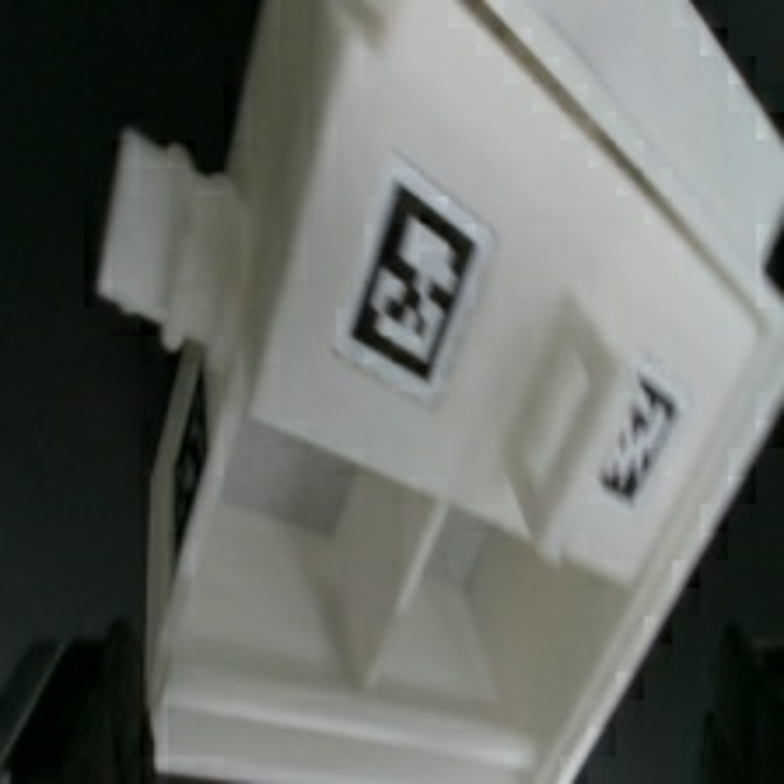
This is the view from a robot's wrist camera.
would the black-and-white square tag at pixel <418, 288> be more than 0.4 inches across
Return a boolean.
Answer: True
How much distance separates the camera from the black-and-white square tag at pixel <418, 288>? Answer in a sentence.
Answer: The estimated depth of the black-and-white square tag at pixel <418, 288> from the camera is 4.2 inches.
